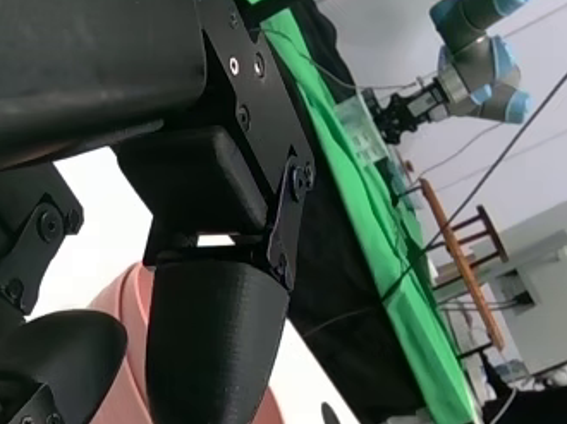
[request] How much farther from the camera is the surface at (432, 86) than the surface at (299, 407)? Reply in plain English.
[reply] That's about 0.89 metres.
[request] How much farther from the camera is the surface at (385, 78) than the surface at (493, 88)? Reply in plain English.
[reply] That's about 0.69 metres.
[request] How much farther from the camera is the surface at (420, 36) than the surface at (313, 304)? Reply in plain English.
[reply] That's about 1.19 metres.
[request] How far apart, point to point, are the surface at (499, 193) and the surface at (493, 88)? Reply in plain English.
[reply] Around 0.97 metres.
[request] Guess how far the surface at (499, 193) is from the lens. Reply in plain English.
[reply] It's about 2.58 metres away.
